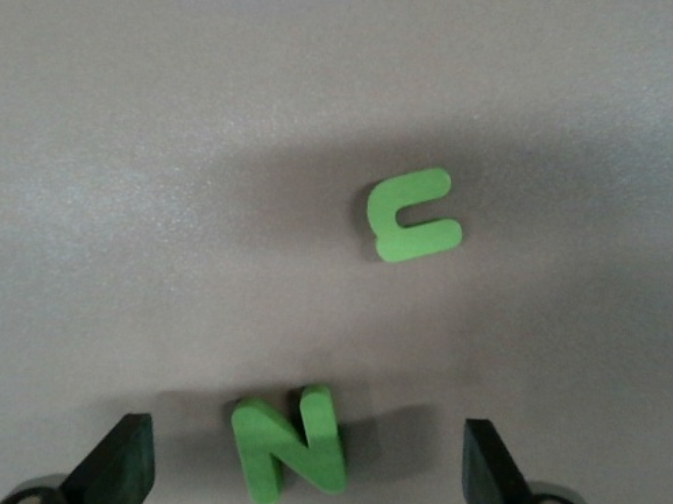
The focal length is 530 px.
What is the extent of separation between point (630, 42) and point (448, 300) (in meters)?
0.09

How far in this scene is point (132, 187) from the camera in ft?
0.51

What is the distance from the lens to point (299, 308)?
0.517ft

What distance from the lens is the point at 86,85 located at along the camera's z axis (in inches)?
5.93

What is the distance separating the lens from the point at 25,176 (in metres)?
0.15

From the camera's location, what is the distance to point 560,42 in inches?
5.80

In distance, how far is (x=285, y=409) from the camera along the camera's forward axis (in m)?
0.16

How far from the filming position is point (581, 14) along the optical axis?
14.6 cm

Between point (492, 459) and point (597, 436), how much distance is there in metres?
0.06

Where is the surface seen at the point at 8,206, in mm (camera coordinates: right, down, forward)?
(-96, -13, 155)

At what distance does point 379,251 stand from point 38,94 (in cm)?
10.8

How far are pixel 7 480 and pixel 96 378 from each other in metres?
0.04

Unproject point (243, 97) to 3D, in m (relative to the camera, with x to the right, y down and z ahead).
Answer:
(-0.027, -0.044, 0.151)

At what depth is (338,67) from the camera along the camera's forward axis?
14.9cm

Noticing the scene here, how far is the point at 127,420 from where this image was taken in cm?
14.4

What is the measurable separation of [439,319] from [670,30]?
0.345ft

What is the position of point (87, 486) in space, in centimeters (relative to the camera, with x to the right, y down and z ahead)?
(-5.4, 5.1, 11.6)

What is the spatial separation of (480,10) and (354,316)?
9.5cm
